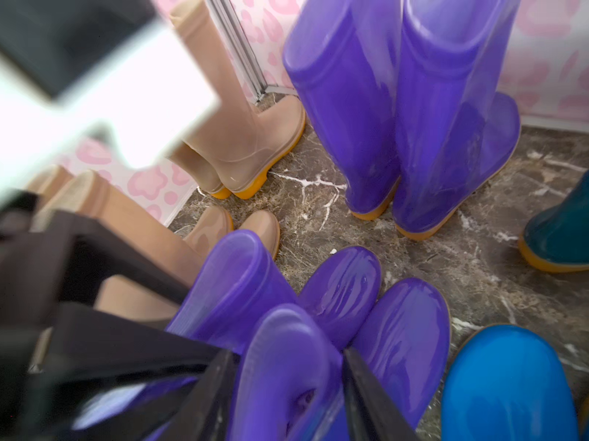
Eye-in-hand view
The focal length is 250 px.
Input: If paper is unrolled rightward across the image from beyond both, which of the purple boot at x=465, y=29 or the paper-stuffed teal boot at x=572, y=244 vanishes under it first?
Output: the purple boot
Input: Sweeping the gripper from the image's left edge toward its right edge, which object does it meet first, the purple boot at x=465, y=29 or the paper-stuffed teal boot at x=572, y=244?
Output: the purple boot
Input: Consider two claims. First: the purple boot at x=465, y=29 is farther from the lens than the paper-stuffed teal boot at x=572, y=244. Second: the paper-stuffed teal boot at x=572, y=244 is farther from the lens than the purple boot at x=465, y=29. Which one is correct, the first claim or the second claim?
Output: the second claim
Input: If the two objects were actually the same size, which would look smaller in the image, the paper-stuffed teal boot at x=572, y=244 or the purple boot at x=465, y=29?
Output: the paper-stuffed teal boot
